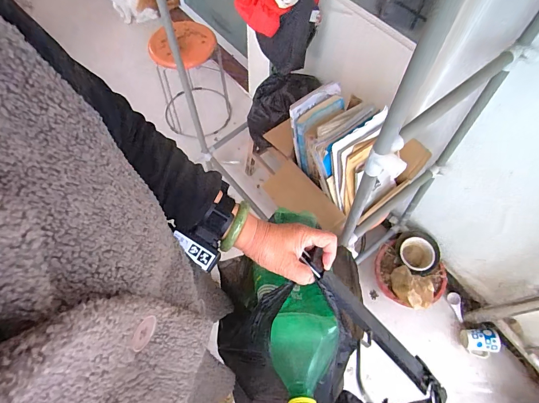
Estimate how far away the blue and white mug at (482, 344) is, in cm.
122.5
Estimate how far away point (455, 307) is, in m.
1.287
